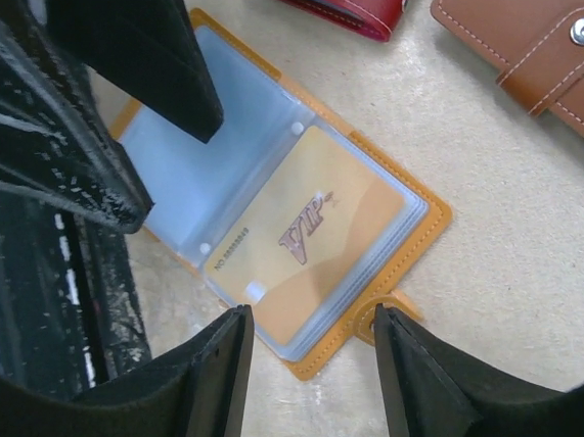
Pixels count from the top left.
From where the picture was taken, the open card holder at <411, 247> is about 18.7 centimeters away.
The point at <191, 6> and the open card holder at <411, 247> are 16.1 centimeters apart.
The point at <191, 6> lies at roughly 22.5 centimeters from the camera.
